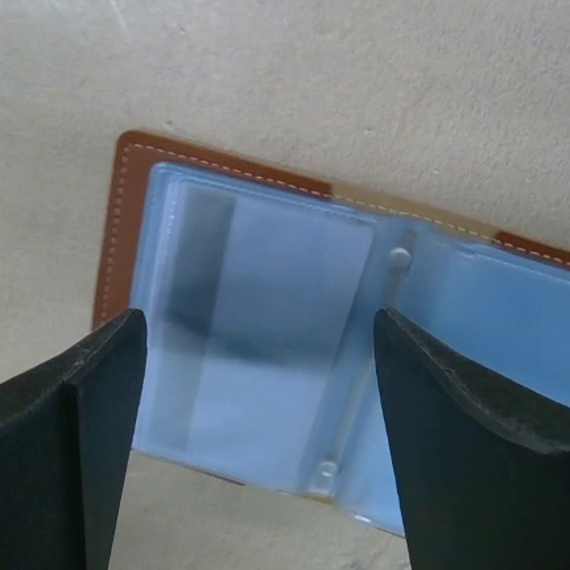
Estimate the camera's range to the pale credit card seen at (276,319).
Roughly 16.5 centimeters from the viewpoint.
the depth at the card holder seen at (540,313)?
Close to 15.3 centimeters.
